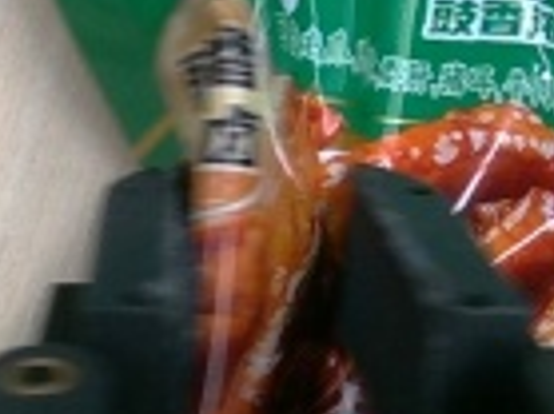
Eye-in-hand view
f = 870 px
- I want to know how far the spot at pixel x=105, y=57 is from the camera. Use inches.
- I'd say 4.2 in.
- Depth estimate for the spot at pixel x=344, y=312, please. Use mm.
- 90 mm or so.
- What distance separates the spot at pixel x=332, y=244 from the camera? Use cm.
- Depth: 9.3 cm.
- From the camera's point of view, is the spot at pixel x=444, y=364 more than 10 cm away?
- no
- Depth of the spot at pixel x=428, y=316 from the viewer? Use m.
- 0.073 m.
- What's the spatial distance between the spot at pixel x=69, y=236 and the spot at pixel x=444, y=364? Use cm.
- I get 6.0 cm.
